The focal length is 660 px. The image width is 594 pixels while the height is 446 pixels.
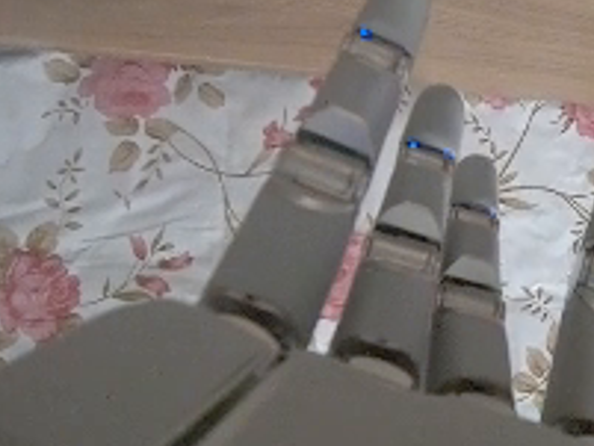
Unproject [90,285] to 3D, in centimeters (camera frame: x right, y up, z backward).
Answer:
(-13.5, -4.3, -56.4)

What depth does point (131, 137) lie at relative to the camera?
0.582 metres

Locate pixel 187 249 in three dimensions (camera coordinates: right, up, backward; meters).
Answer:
(-0.072, -0.019, -0.558)

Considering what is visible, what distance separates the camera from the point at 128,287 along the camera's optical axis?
1.835 feet

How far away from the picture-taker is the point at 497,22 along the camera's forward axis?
0.440 metres

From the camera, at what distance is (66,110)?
1.938 feet

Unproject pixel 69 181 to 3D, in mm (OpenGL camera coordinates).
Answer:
(-151, 27, -581)

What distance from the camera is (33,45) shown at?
0.575m

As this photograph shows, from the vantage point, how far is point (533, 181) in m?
0.540

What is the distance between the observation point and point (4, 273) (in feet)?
1.877

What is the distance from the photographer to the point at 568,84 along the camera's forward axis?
0.504 meters

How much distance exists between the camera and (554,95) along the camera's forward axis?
20.76 inches
